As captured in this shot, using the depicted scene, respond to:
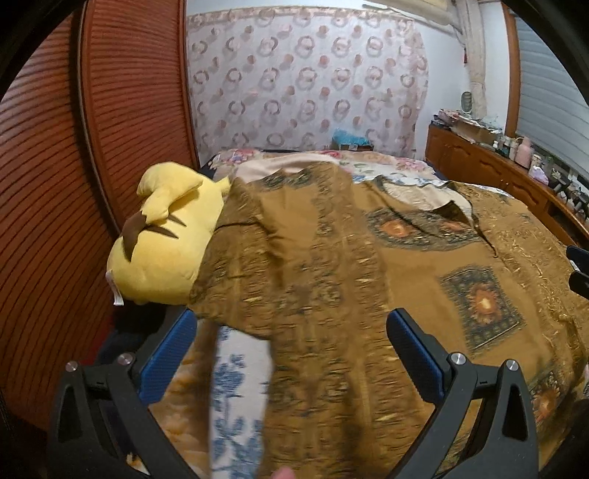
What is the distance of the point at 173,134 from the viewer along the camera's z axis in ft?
2.794

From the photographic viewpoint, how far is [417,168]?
49.55 inches

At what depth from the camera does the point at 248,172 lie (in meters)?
0.324

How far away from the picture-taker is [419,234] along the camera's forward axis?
0.837 ft

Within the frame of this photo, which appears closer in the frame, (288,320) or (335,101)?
(288,320)

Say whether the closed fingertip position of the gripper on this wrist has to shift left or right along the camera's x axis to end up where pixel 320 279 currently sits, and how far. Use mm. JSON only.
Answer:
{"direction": "right", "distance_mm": 23}

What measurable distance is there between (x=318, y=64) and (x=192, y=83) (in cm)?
113.0

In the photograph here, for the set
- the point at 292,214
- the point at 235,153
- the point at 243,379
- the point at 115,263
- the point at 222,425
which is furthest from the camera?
the point at 235,153

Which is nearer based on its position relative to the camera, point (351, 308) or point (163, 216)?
point (351, 308)

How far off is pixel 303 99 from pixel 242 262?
1.985m

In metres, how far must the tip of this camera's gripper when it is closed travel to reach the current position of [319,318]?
0.037

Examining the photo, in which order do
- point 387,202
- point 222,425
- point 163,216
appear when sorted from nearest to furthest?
point 222,425 → point 387,202 → point 163,216

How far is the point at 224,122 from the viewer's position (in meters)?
1.786

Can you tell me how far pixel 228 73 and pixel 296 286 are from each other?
2.095m

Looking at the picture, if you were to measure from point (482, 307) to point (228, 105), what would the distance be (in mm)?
2155

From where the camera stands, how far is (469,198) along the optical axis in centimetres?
34.1

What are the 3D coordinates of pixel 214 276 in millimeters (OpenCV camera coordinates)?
(-72, 29, 200)

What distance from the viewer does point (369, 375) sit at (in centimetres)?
13.2

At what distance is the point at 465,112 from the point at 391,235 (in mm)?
2509

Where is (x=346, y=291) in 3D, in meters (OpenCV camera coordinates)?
(0.044, 0.038, 0.180)

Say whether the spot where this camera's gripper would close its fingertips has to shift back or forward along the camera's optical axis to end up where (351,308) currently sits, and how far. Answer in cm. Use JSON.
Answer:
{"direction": "forward", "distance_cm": 4.0}

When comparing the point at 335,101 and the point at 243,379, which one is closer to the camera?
the point at 243,379

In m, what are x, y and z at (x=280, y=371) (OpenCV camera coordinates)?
(-0.007, 0.080, 0.127)

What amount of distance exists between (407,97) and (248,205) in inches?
87.15

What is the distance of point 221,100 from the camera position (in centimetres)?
165.6

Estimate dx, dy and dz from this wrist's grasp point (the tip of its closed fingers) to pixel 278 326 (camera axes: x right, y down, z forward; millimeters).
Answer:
(-10, 22, 22)

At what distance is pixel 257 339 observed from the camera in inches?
6.33
